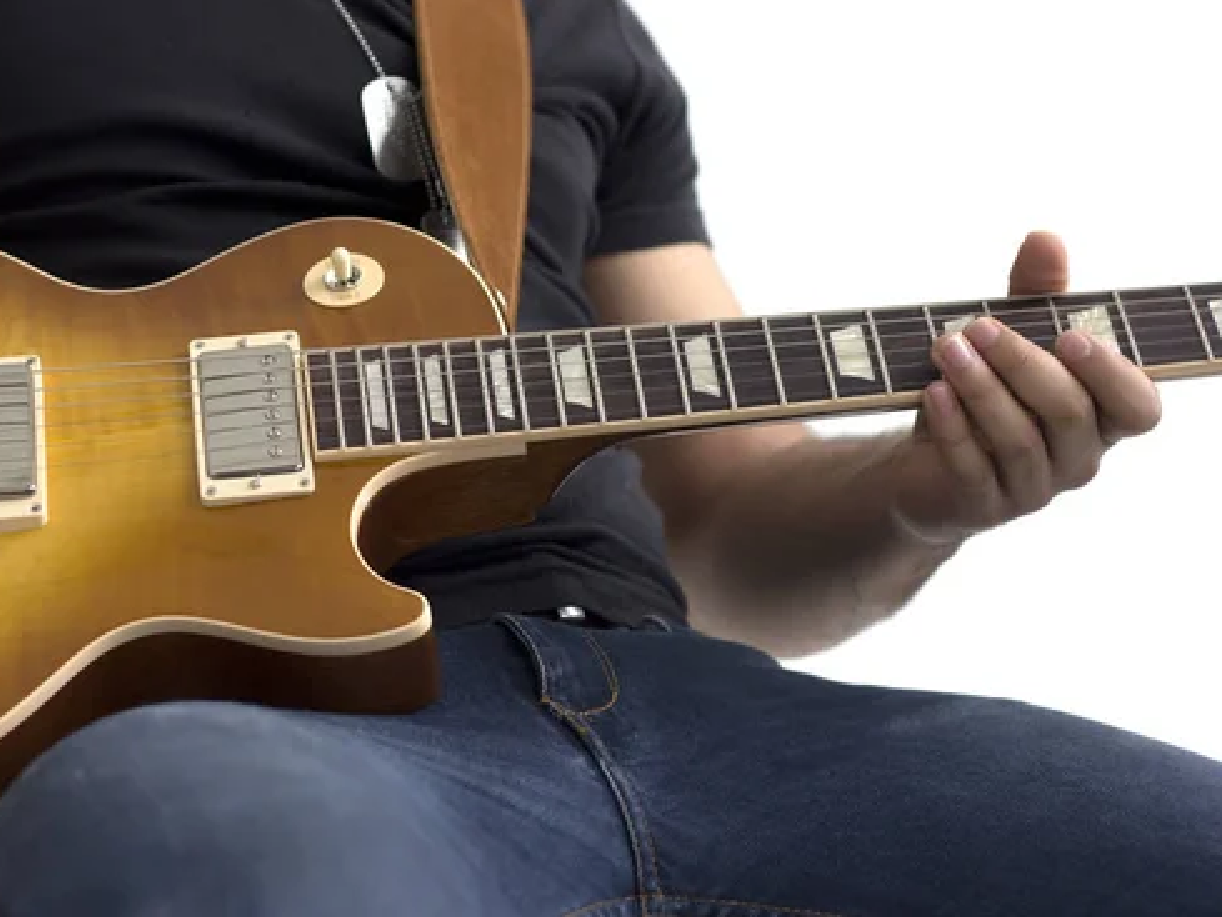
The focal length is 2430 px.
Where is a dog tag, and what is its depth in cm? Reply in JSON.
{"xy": [393, 128], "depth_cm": 110.6}
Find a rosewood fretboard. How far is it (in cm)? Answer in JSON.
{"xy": [718, 366], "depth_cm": 98.8}
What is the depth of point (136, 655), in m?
0.895
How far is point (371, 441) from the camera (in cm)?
94.0
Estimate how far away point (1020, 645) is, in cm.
149.0
